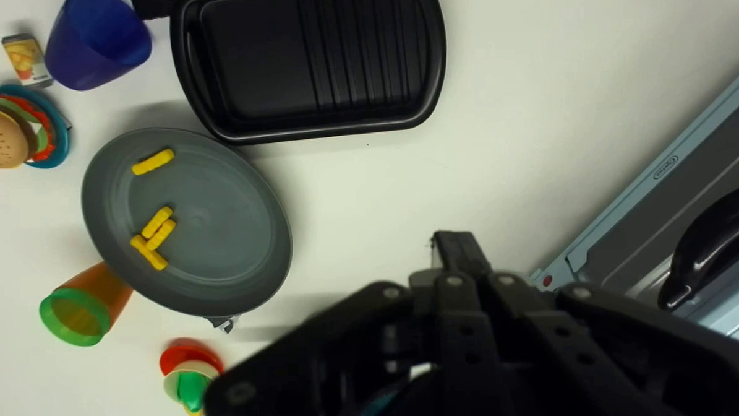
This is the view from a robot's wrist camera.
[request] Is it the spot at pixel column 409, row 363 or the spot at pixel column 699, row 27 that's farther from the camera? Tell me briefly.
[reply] Probably the spot at pixel column 699, row 27.
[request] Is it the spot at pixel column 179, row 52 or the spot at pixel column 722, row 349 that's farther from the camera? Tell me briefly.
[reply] Probably the spot at pixel column 179, row 52.
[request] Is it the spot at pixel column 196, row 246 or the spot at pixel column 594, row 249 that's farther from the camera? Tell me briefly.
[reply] Probably the spot at pixel column 196, row 246.
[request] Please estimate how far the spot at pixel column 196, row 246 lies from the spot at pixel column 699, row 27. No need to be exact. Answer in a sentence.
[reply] It's about 571 mm.
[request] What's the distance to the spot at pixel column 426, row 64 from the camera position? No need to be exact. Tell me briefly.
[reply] 412 mm, roughly.
